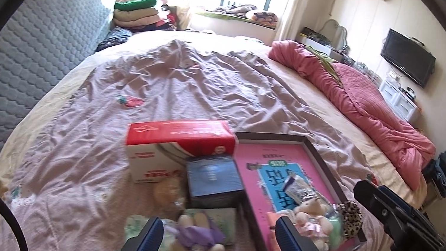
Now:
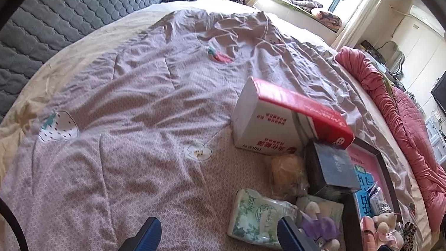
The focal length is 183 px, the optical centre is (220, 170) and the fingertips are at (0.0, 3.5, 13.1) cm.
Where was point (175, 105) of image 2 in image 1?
[90, 162]
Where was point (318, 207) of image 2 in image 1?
[191, 218]
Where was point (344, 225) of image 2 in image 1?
[250, 227]
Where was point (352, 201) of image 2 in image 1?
[247, 202]
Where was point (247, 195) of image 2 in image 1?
[133, 219]
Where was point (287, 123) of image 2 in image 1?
[156, 154]
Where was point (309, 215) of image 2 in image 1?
[177, 228]
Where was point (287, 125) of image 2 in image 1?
[157, 156]
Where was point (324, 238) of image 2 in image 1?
[201, 244]
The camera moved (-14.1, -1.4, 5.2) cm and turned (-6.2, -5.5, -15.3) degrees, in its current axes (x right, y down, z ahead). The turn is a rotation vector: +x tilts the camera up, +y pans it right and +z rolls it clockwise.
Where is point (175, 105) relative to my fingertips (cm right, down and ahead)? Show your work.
Same point in image 1: (90, 162)
Lens distortion: too large to triangulate
Depth by eye ≈ 25.5 cm
Right of the camera ≈ -6.8 cm
Down from the camera ≈ -9.8 cm
Offset = (right, down, depth) - fingertips = (-6.8, -9.8, 25.5) - (0.0, 3.5, 13.1) = (-6.8, -13.3, 12.4) cm
Between the fingers? no
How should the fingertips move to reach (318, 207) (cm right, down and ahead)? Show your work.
Same point in image 1: (191, 218)
Lens distortion: too large to triangulate
Depth by eye ≈ 19.5 cm
Right of the camera ≈ 11.9 cm
Down from the camera ≈ 4.4 cm
Offset = (right, down, depth) - fingertips = (11.9, 4.4, 19.5) - (0.0, 3.5, 13.1) = (11.9, 0.9, 6.4) cm
Between the fingers? no
